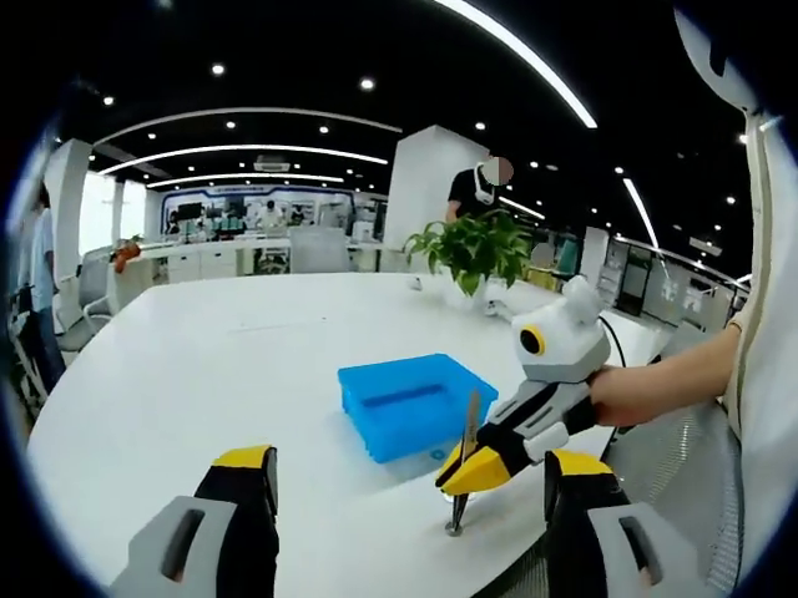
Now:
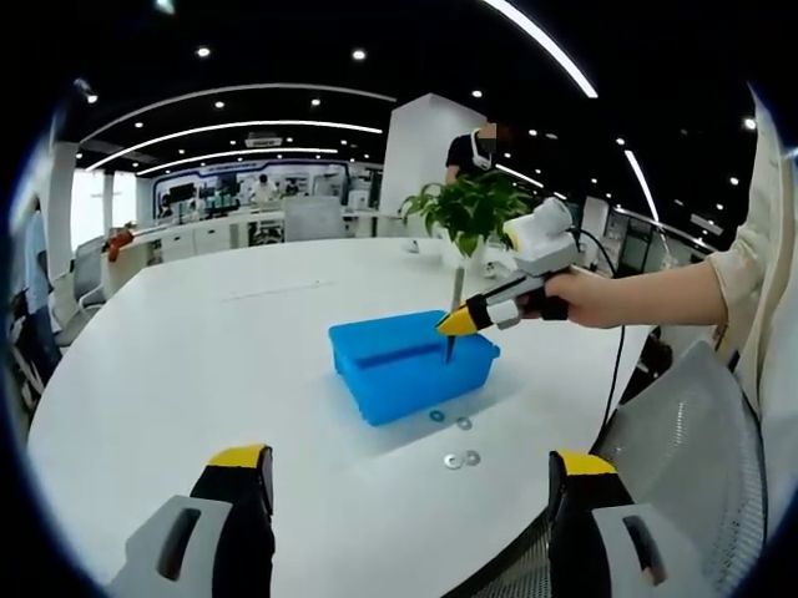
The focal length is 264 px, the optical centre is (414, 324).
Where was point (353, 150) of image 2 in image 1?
[359, 179]
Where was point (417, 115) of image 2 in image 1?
[421, 147]
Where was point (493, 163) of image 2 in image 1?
[495, 197]
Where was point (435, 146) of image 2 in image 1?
[438, 179]
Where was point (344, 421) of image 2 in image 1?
[351, 458]
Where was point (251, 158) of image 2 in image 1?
[259, 182]
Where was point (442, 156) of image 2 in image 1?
[444, 190]
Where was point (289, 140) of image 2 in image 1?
[297, 166]
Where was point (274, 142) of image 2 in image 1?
[282, 168]
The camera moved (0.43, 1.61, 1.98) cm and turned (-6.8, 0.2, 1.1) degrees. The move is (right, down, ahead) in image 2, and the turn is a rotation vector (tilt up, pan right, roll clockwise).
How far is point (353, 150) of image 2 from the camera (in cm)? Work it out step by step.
Match in image 1: (359, 179)
Lens distortion: too large to triangulate
Depth by eye ≈ 412.6 cm
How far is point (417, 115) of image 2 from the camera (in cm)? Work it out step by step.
Match in image 1: (421, 147)
Lens distortion: too large to triangulate
Depth by eye ≈ 241.1 cm
